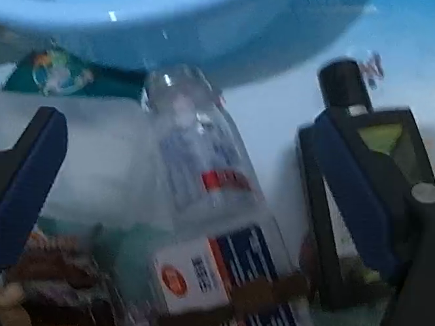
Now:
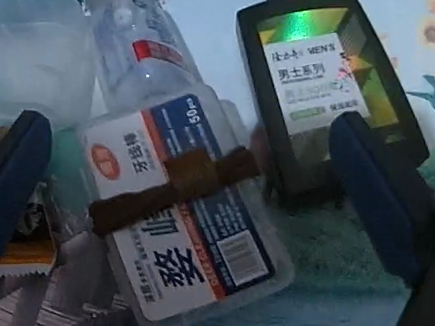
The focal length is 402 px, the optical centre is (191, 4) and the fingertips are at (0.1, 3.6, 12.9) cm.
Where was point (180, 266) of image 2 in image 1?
out of view
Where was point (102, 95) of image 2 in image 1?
[166, 206]
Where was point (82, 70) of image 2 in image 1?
[144, 170]
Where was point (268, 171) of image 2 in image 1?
[313, 273]
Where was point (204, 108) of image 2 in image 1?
[265, 237]
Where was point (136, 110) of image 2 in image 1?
[202, 234]
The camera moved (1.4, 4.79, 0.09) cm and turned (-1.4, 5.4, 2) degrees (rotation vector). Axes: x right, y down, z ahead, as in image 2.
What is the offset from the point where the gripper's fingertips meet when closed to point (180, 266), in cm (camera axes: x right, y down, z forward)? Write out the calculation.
Match in image 1: out of view, so can't triangulate
Depth by eye ≈ 10.4 cm
Right of the camera ≈ -0.3 cm
Down from the camera ≈ 8.0 cm
From the fingertips = (right, down, depth) - fingertips = (-0.3, 8.0, 10.4) - (0.1, 3.6, 12.9) = (-0.4, 4.4, -2.5) cm
Between the fingers? no
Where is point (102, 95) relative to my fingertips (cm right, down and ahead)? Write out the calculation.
Match in image 1: (166, 206)
Lens distortion: too large to triangulate
Depth by eye ≈ 16.1 cm
Right of the camera ≈ -3.7 cm
Down from the camera ≈ 3.8 cm
From the fingertips = (right, down, depth) - fingertips = (-3.7, 3.8, 16.1) - (0.1, 3.6, 12.9) = (-3.8, 0.2, 3.2) cm
Between the fingers? no
